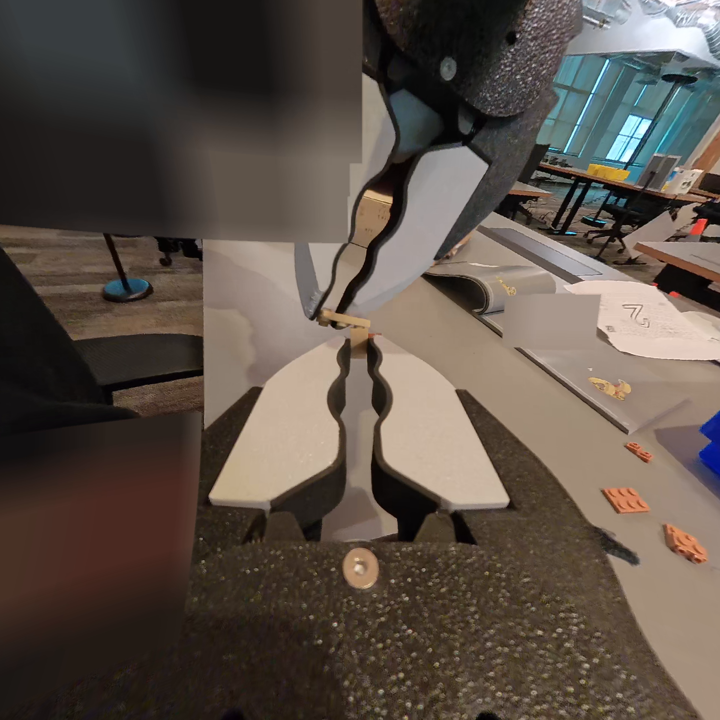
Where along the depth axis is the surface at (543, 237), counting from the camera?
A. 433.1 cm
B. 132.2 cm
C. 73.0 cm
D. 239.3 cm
C
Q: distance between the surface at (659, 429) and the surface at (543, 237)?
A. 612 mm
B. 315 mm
A
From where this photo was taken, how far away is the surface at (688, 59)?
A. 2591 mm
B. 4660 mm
B
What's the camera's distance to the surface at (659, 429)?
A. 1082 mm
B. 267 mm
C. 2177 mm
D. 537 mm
B
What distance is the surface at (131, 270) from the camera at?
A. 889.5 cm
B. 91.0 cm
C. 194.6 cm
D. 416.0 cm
C
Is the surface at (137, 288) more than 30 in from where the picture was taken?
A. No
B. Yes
B
